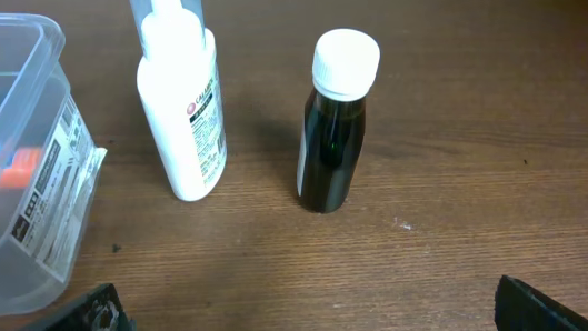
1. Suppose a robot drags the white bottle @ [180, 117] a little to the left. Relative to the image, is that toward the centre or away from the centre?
away from the centre
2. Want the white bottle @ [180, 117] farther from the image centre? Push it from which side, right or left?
right
